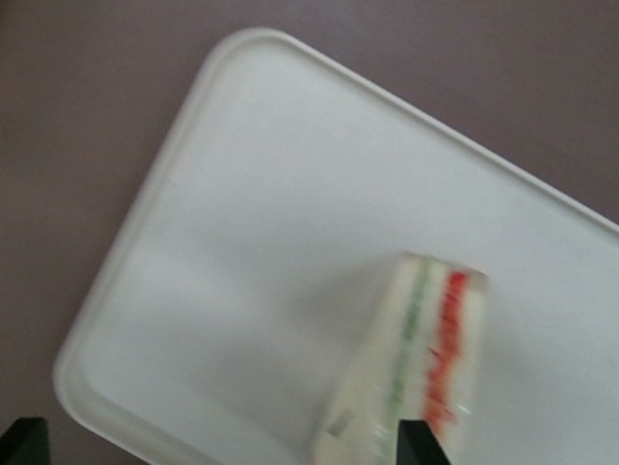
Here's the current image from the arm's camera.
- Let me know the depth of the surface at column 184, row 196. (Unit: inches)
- approx. 13.3 in
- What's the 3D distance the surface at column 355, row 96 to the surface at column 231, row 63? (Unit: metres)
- approx. 0.069 m
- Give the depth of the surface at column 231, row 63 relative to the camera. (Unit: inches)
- approx. 12.6 in
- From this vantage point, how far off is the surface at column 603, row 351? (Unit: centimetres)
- approx. 33.9 cm
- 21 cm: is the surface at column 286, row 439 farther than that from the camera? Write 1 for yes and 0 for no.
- 1
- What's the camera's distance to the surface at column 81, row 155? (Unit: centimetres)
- approx. 33.7 cm
